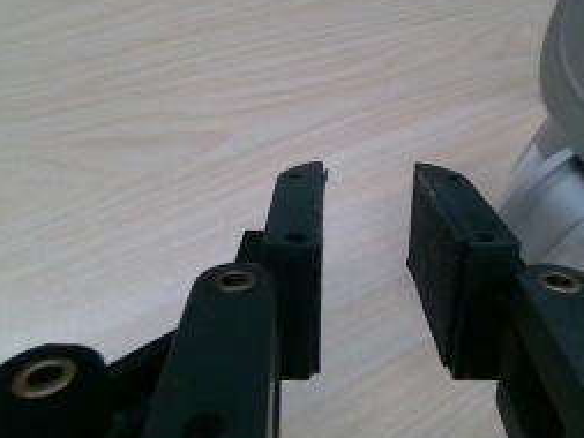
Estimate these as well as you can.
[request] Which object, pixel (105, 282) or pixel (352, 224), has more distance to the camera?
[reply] pixel (352, 224)
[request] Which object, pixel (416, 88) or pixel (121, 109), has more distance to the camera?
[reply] pixel (416, 88)
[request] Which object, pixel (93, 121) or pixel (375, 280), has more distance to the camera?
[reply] pixel (93, 121)
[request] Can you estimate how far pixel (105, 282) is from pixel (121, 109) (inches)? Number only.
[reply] 3.8
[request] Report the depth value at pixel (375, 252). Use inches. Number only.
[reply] 8.6
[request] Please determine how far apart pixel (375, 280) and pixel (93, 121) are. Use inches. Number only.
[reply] 5.9
